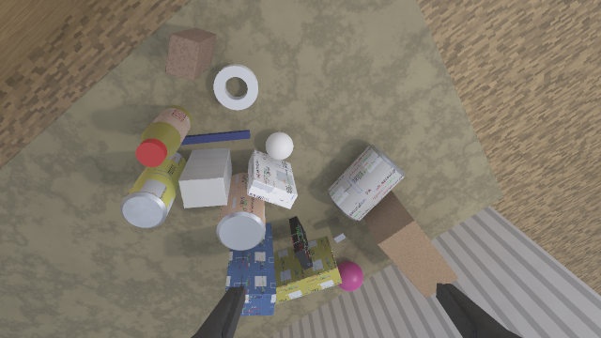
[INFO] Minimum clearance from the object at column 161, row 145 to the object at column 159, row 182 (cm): 2.8 cm
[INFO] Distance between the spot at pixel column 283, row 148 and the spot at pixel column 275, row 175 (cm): 4.1 cm
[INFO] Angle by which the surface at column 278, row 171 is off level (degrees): 90°
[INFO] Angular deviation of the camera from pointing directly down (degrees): 28°
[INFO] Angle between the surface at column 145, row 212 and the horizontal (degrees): 0°
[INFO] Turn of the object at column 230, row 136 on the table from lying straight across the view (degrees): 3°
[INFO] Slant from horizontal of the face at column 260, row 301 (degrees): 0°
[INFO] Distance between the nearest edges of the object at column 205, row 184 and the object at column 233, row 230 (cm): 0.5 cm
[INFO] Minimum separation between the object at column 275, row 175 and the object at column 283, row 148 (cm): 0.7 cm
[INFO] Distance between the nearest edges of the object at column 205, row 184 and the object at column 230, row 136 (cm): 1.2 cm
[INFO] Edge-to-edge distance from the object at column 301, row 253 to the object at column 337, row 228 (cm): 4.6 cm
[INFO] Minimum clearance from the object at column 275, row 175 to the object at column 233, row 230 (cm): 1.6 cm
